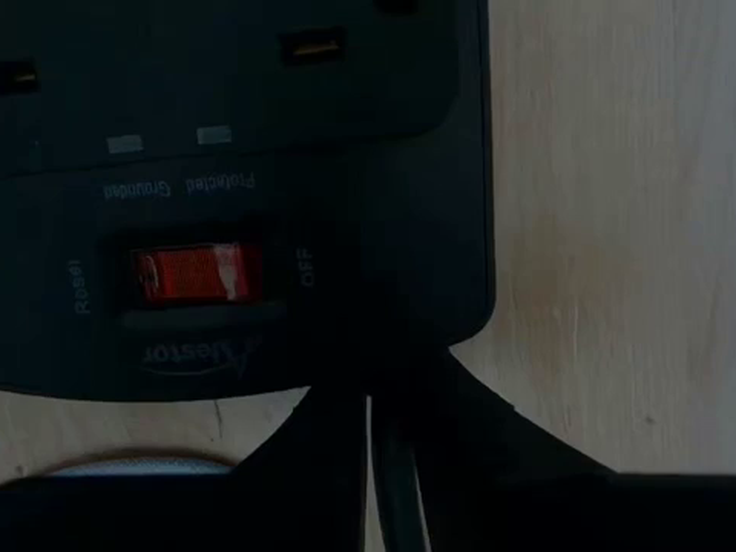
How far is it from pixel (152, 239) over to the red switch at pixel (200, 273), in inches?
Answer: 0.4 inches.
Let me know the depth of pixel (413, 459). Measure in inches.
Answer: 3.4 inches.
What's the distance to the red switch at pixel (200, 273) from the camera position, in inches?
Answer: 3.1 inches.
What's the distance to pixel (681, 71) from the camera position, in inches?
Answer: 3.7 inches.
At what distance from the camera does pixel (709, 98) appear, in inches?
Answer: 3.8 inches.
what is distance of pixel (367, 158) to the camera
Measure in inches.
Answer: 2.9 inches.
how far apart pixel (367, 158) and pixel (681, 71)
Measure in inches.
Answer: 2.6 inches.
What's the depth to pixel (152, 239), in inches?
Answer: 3.0 inches.
